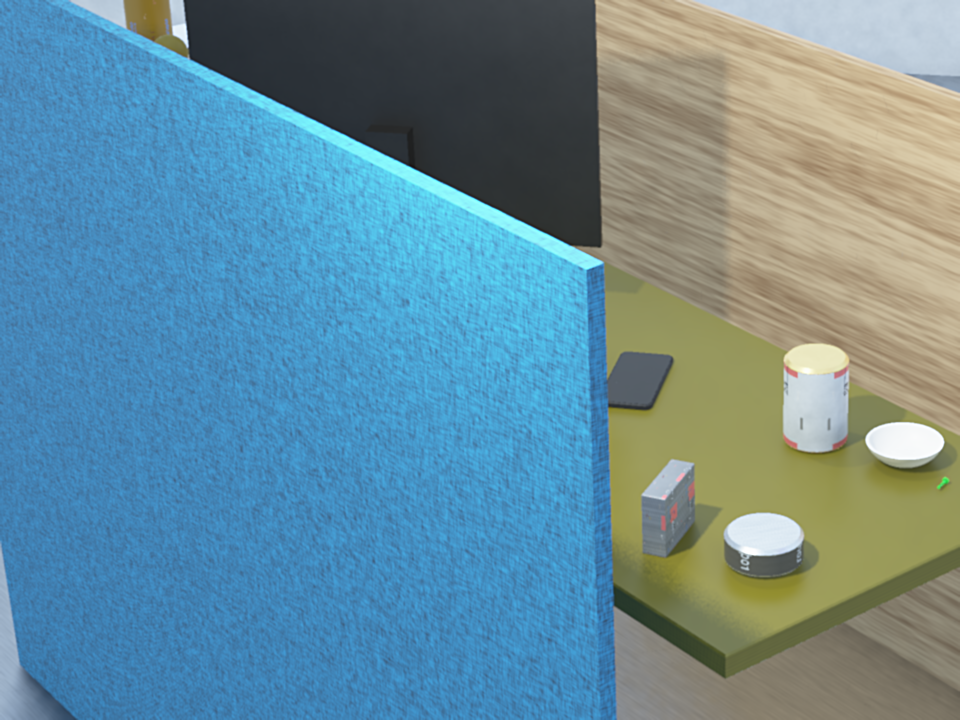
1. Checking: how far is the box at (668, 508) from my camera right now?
8.6 feet.
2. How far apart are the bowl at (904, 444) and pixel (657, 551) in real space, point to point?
1.2 feet.
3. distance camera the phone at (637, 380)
9.9 feet.
